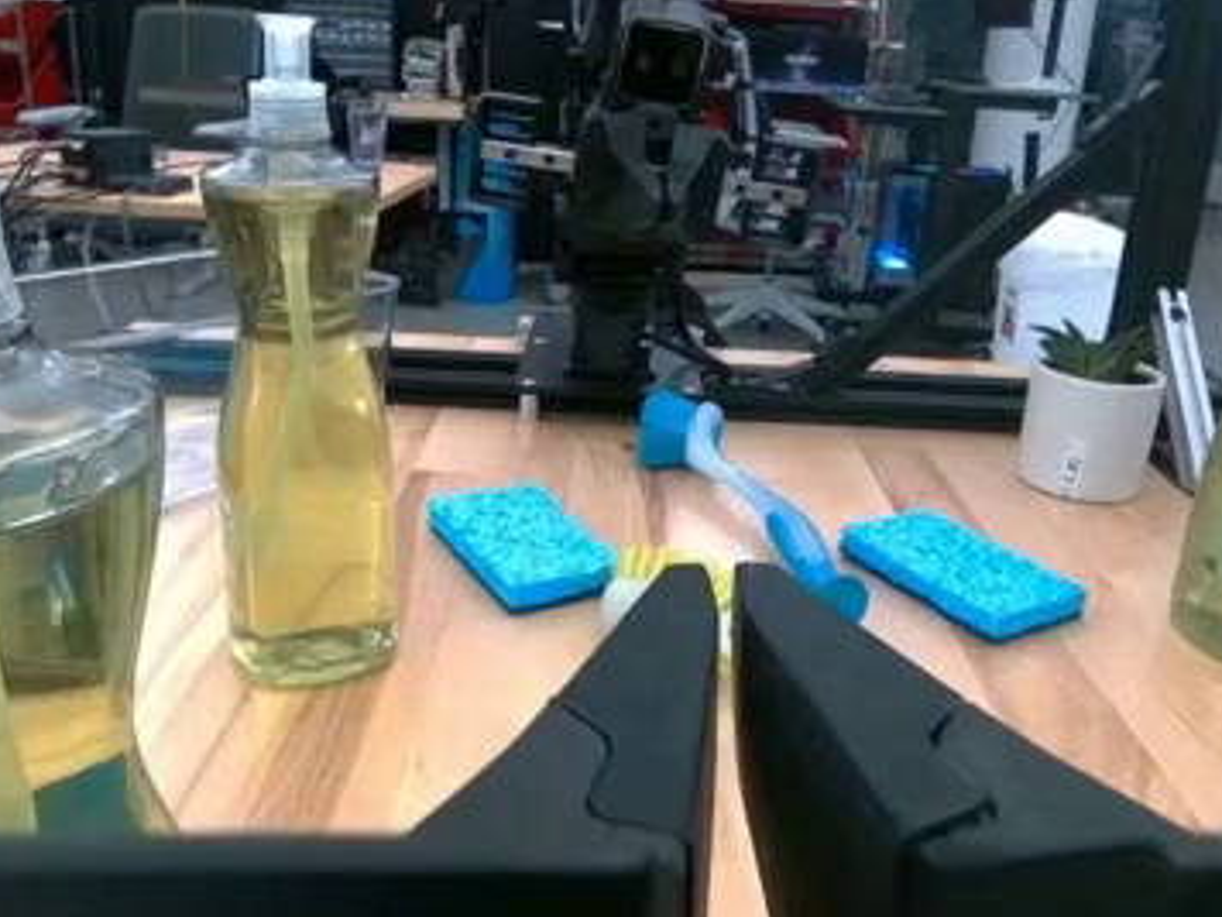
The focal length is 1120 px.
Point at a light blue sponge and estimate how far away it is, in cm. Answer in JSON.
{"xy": [918, 551], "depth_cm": 54.9}
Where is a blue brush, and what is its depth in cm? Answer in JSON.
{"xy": [681, 424], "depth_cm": 67.6}
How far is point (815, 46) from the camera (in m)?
4.359
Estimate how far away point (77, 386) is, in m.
0.148
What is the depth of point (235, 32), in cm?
354.2
